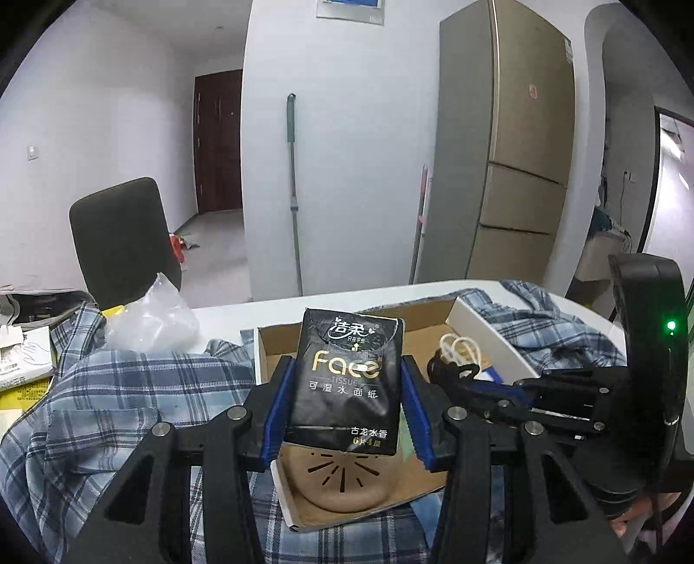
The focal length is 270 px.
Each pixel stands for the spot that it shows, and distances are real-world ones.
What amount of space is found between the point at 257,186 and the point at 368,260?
700 millimetres

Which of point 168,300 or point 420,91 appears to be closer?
point 168,300

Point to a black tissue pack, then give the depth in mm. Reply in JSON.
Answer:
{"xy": [349, 382], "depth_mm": 106}

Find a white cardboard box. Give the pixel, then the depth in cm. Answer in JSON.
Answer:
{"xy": [485, 334], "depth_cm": 27.2}

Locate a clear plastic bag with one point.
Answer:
[152,317]

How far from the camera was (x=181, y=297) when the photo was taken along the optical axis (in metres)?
0.31

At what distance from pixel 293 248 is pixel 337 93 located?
809 mm

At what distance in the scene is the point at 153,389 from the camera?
6.59 inches

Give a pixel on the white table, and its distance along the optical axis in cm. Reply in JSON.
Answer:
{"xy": [242, 312], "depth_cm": 34.7}

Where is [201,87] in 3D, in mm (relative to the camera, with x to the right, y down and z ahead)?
(-2041, -2884, 2486)

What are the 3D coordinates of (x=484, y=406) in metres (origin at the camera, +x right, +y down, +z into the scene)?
(0.085, 0.070, 0.137)

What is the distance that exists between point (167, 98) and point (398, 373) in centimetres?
350.4

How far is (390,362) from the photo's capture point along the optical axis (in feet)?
0.37

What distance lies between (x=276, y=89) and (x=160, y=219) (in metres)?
0.76

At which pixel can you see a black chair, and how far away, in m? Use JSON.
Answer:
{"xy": [123, 243], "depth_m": 0.630}

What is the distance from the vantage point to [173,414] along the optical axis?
0.17m

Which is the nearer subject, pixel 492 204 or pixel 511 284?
pixel 511 284

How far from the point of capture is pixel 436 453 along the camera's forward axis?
64 mm

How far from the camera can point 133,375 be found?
163 mm

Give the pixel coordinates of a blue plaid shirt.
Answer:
(109, 390)

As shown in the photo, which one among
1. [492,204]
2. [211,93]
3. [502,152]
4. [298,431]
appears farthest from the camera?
[211,93]

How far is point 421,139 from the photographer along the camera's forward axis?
3.768 feet

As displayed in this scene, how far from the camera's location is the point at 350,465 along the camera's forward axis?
156mm
